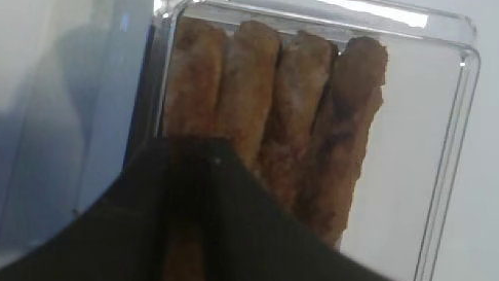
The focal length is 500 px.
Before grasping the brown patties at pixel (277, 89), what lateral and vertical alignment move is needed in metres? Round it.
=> Right: 0.03 m, then up: 0.00 m
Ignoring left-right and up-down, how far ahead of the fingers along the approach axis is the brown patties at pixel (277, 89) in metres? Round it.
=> 0.04 m
